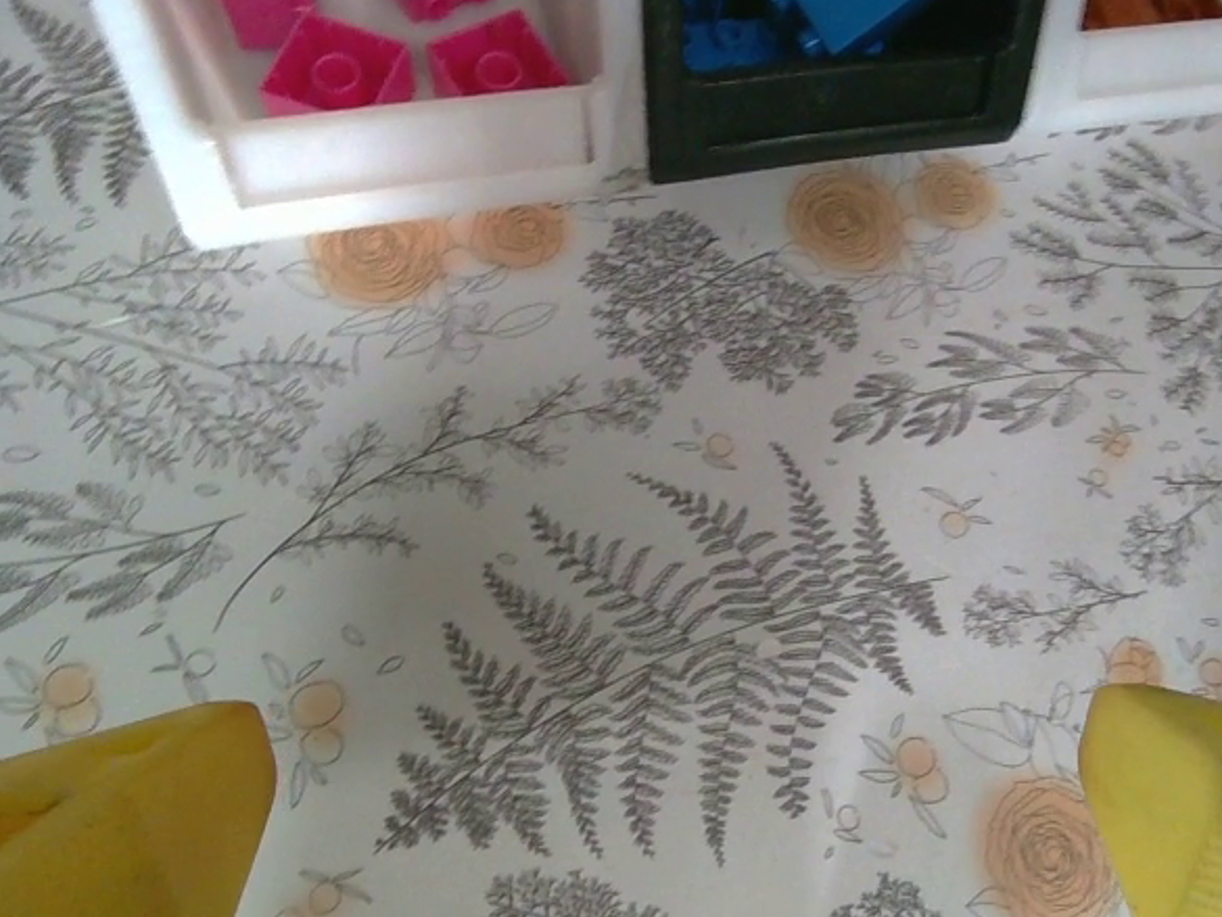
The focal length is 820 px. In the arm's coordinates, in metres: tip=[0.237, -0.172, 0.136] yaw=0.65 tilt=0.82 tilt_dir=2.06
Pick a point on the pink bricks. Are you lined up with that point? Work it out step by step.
Pink bricks: pixel (341, 65)
Spot straight below the gripper: (591, 736)
Gap right in the picture ≈ -0.076 m
Gap up in the picture ≈ 0.178 m
Picture right, in the arm's axes = (cos(yaw), sin(yaw)) = (cos(0.65), sin(0.65)) = (0.796, 0.605)
Picture up, in the arm's axes = (-sin(yaw), cos(yaw)) = (-0.605, 0.796)
Move = gap right * picture right + gap up * picture up = -0.076 * (0.796, 0.605) + 0.178 * (-0.605, 0.796) = (-0.168, 0.096) m
Goal = tip + move = (0.237, -0.172) + (-0.168, 0.096) = (0.069, -0.076) m
Length of the move = sqrt((-0.168)^2 + 0.096^2) = 0.193 m
Lined up (within 0.02 m)? 0.193 >= 0.02, so no
